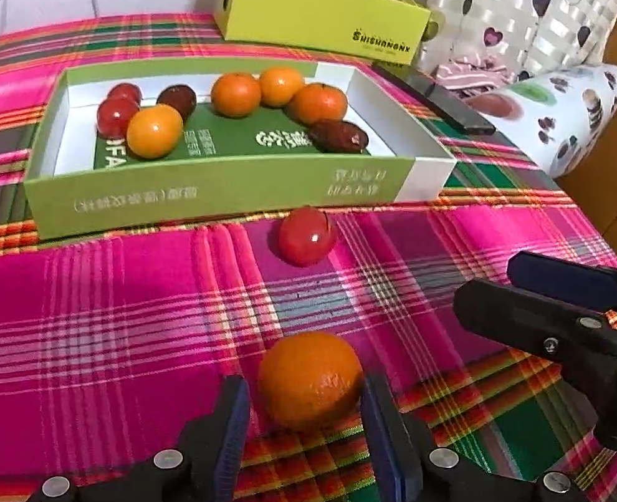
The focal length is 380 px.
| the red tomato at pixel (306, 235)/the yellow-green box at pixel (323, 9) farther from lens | yellow-green box |
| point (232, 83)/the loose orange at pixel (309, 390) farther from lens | point (232, 83) |
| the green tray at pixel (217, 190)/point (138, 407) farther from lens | green tray at pixel (217, 190) |
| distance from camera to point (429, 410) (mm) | 148 |
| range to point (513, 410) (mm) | 157 |
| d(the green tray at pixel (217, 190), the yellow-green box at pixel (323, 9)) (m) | 0.369 |
